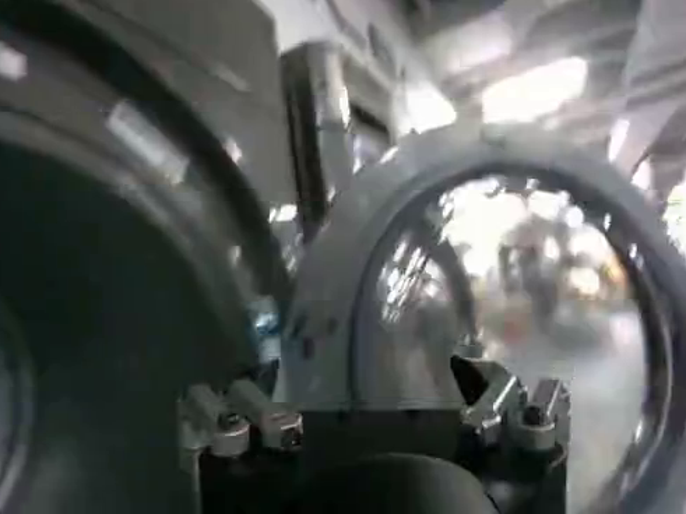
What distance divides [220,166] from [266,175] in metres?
0.078

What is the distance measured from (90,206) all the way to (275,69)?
29.9cm

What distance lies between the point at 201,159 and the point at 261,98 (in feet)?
0.445

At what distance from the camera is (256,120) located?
1.656ft

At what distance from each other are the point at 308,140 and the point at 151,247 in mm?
295

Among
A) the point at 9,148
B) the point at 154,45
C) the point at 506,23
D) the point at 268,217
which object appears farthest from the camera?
the point at 506,23

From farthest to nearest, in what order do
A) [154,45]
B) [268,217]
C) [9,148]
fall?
[268,217]
[154,45]
[9,148]

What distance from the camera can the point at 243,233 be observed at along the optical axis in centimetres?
45.4

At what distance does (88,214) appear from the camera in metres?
0.349

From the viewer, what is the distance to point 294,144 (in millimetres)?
616

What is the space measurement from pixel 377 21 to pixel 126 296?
3.899m

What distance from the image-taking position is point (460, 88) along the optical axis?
19.574 ft

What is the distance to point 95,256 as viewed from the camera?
1.201ft

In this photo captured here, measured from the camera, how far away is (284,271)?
1.596 ft

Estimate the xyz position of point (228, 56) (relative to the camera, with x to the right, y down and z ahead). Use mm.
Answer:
(-116, -204, 471)

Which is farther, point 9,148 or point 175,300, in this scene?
point 175,300

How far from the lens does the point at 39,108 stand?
1.003ft

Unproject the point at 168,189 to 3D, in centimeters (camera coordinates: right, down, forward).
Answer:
(-15.0, -5.8, 39.7)

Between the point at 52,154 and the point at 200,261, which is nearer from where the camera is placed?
the point at 52,154

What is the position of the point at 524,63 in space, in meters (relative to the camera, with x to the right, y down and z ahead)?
(2.301, -2.450, 5.815)

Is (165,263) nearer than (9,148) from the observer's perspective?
No

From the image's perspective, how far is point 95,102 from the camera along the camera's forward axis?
0.340 meters

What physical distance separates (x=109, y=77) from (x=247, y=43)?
19.7cm
